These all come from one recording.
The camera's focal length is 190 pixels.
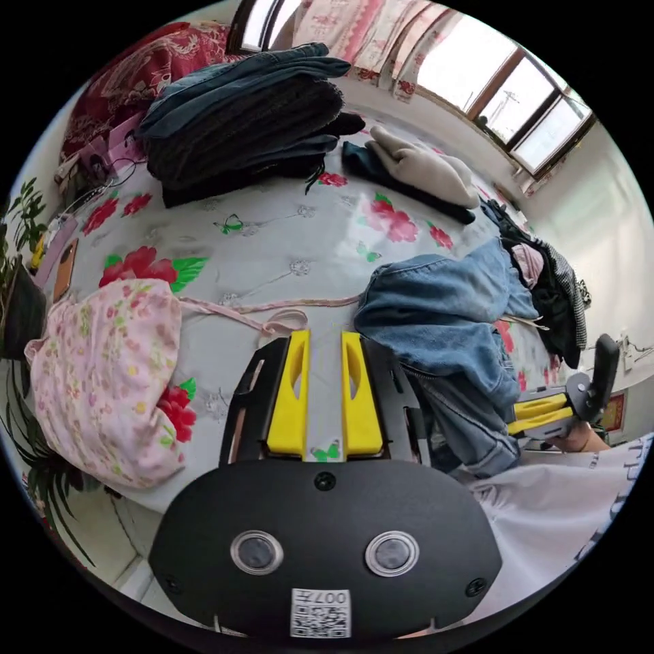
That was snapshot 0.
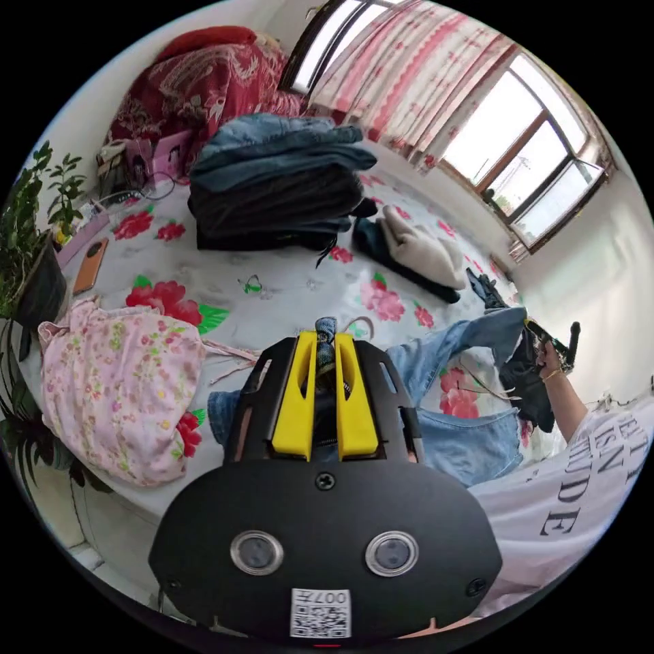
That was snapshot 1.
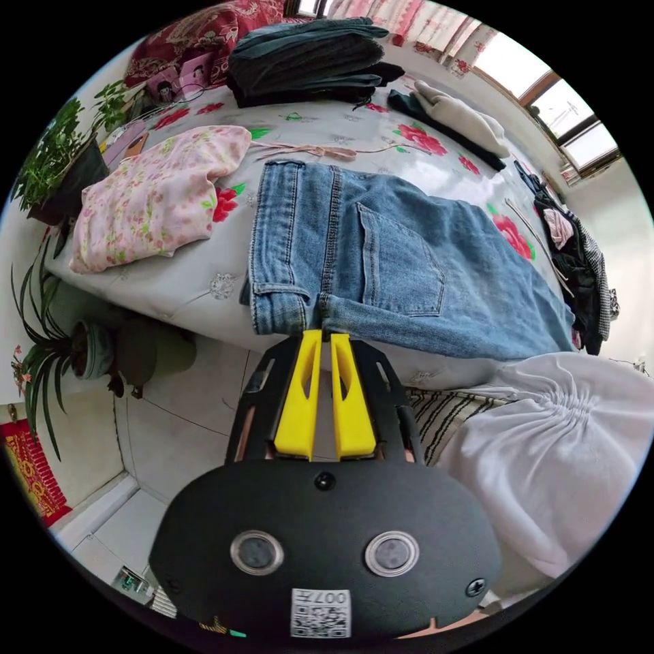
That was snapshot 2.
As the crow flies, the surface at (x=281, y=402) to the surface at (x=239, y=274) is 18 centimetres.
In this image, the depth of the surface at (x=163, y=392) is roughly 83 centimetres.
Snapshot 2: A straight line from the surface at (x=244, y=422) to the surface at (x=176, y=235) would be 24 centimetres long.
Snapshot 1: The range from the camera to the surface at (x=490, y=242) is 141 centimetres.
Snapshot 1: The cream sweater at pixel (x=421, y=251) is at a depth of 50 centimetres.
